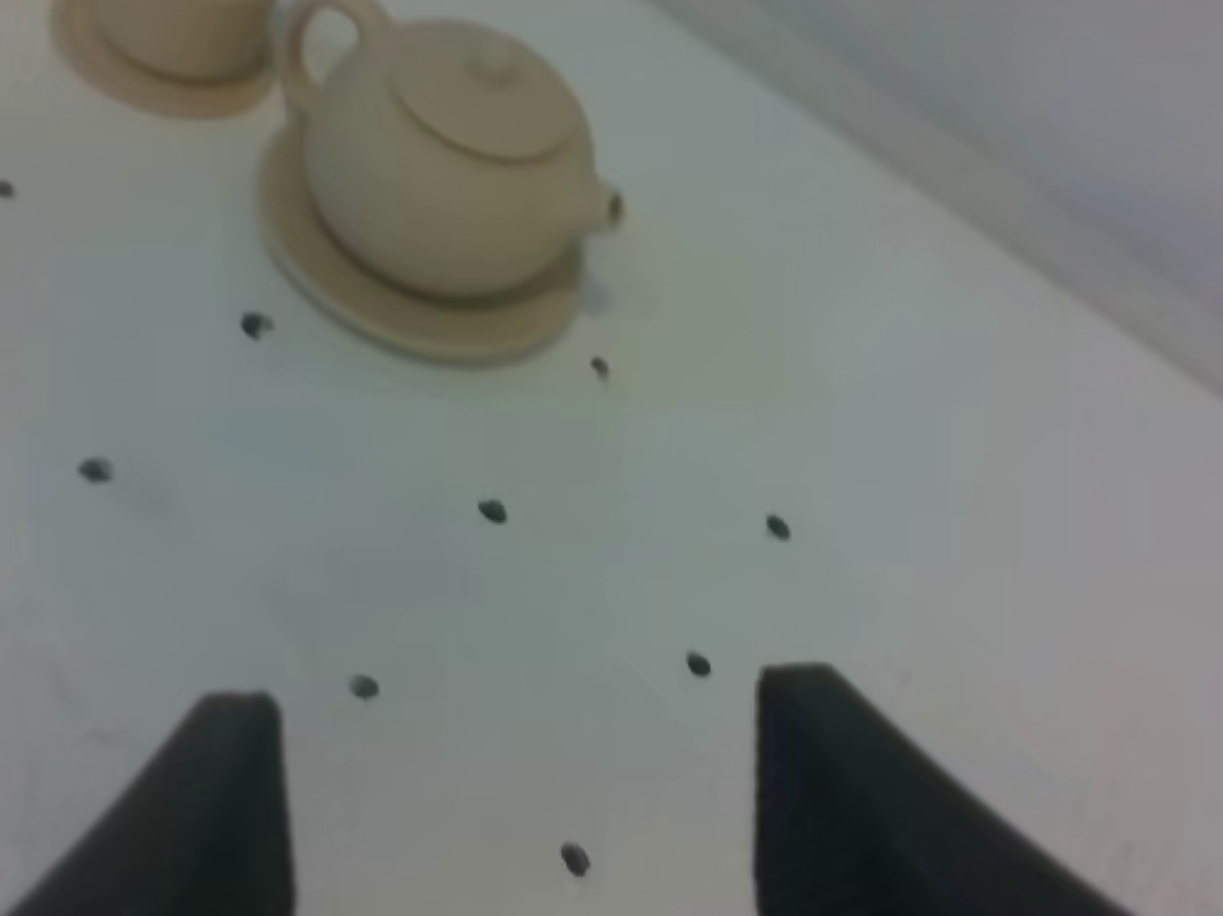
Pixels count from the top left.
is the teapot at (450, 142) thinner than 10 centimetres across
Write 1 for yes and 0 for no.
1
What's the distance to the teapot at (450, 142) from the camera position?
Somewhere near 40.6 centimetres.
